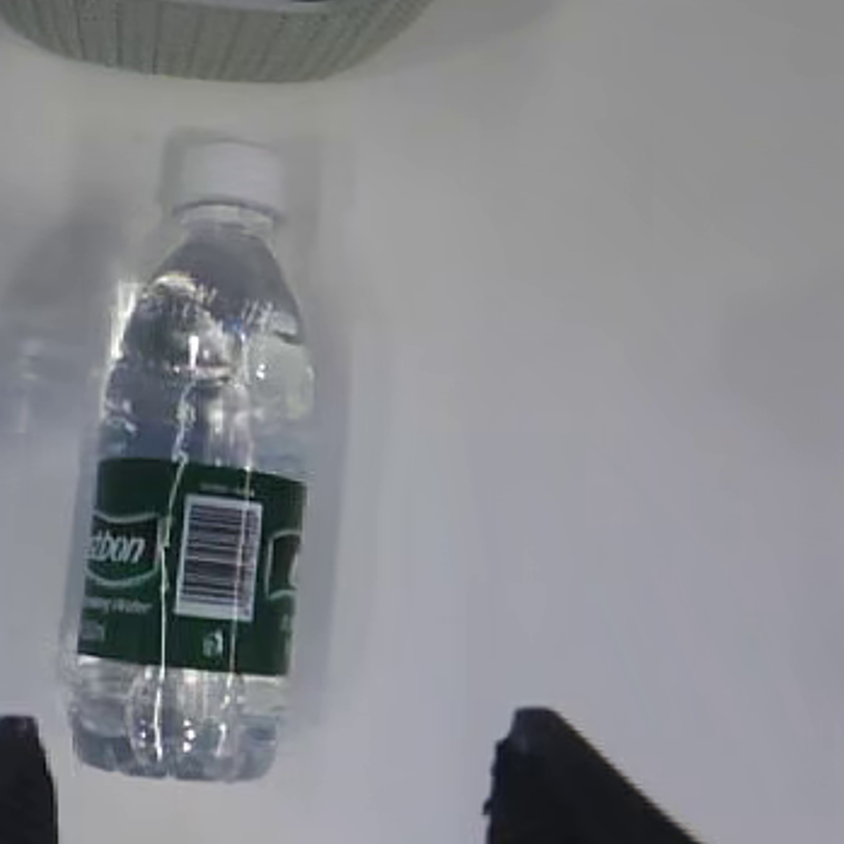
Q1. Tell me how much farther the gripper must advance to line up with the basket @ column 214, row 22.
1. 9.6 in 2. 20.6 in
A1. 1. 9.6 in

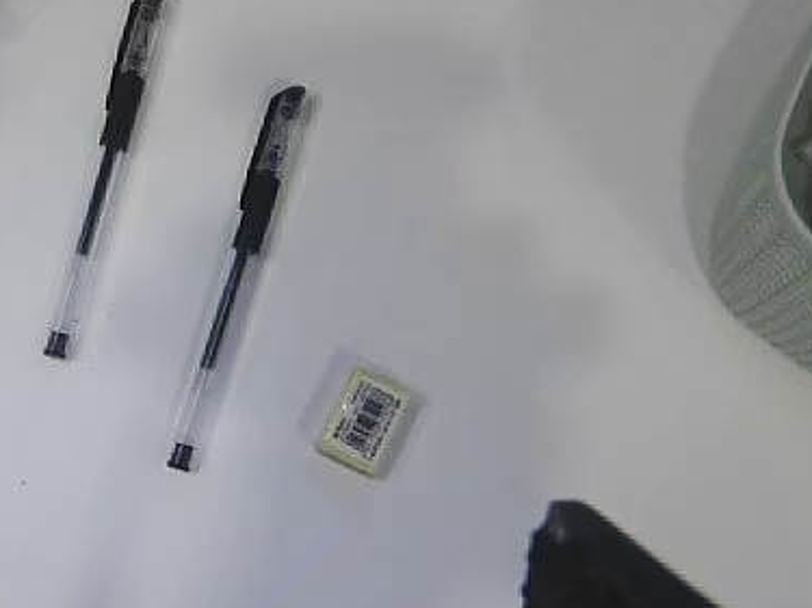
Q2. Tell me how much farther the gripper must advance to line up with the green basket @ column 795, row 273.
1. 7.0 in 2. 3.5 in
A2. 1. 7.0 in

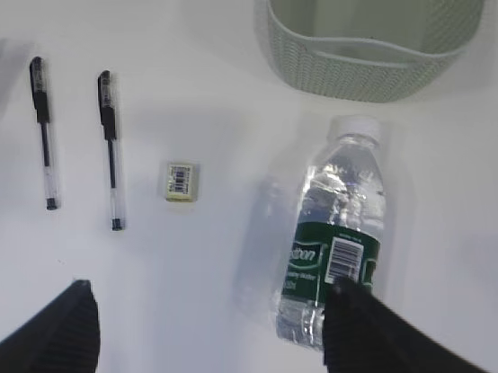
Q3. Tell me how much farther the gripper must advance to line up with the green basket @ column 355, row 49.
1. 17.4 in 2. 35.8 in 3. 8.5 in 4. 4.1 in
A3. 3. 8.5 in

